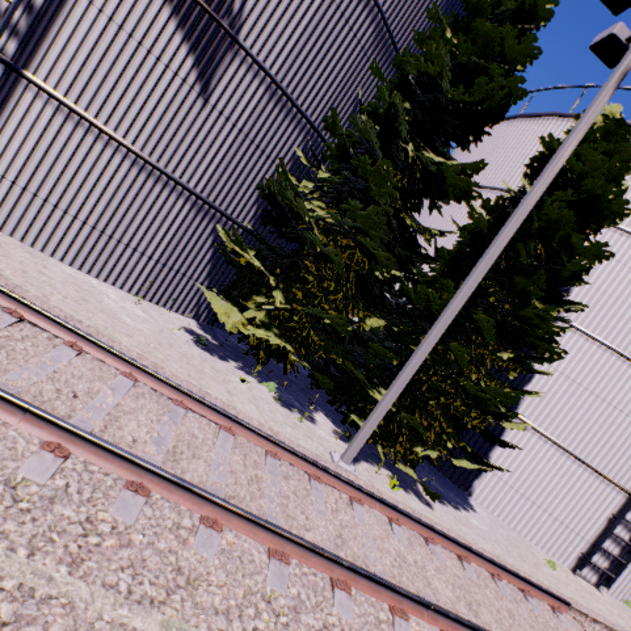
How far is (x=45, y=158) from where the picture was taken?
8.48 meters

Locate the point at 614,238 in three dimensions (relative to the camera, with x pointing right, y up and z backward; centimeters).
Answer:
(878, 224, -1208)

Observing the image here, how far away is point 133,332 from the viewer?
7.94m

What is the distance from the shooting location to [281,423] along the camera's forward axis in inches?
326

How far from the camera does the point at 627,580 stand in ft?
37.9

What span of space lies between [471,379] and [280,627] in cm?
845

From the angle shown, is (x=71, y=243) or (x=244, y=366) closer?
(x=71, y=243)

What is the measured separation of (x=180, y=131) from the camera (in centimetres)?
925

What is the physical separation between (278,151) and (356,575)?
9338 millimetres

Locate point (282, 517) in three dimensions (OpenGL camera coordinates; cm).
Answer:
(-39, -242, -491)

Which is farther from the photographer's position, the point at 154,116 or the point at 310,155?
the point at 310,155

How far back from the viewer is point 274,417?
8.32 meters

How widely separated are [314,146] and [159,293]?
5.48m

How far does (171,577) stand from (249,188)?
354 inches

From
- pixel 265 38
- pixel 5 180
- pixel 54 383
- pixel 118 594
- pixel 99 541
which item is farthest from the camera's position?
pixel 265 38

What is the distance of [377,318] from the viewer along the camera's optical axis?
1065cm

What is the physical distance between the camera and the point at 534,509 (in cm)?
1167

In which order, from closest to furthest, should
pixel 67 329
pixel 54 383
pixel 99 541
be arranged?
pixel 99 541 < pixel 54 383 < pixel 67 329

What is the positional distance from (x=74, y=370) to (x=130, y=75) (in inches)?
250

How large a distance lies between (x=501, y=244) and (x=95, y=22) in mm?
8535

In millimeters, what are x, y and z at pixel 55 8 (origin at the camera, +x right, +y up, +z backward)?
(-4617, 5447, -7955)

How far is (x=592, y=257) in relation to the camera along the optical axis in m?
10.4

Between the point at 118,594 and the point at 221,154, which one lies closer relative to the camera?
the point at 118,594
